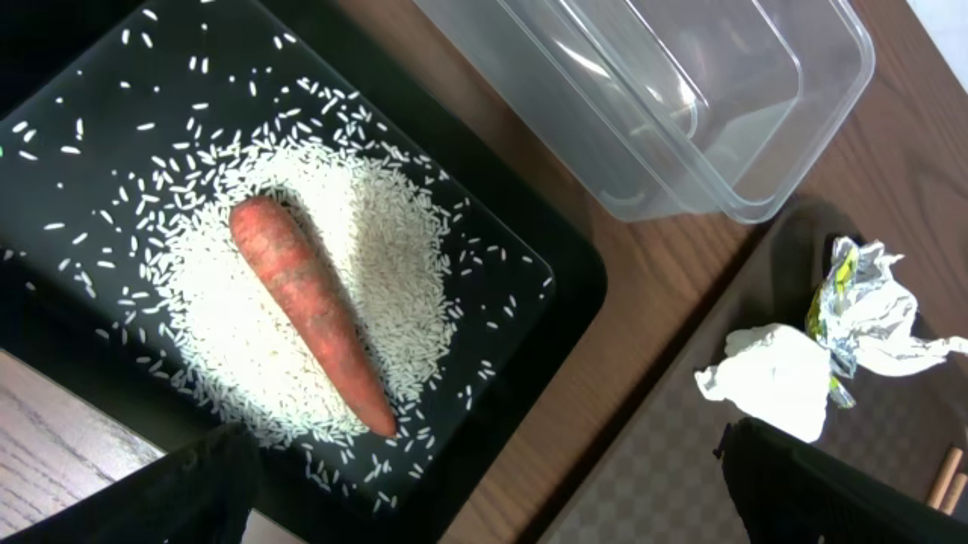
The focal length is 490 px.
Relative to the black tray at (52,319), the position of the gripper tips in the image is lower.
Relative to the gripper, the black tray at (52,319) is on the left.
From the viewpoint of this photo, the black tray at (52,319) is 8 inches away.
